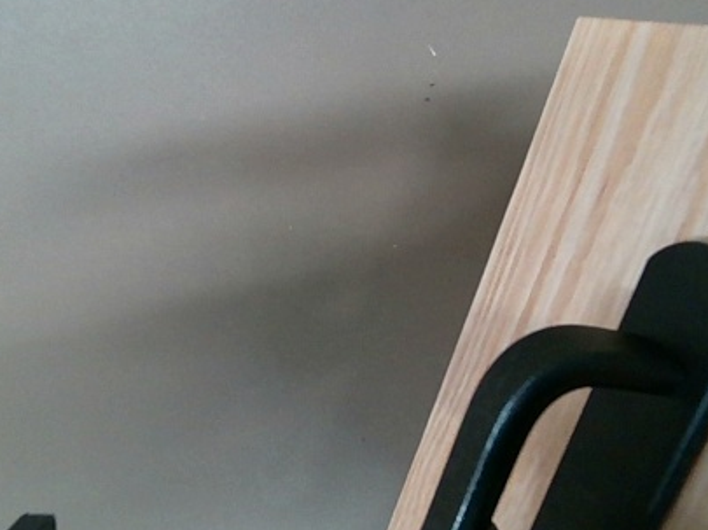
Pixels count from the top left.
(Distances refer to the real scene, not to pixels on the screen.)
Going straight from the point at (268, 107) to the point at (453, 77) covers ninety-five millimetres.
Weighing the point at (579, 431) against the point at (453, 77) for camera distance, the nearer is the point at (579, 431).
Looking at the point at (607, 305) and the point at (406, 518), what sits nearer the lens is the point at (607, 305).
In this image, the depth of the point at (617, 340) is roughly one hundred thirty-two millimetres.
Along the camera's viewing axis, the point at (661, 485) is one hundred thirty-two millimetres out.
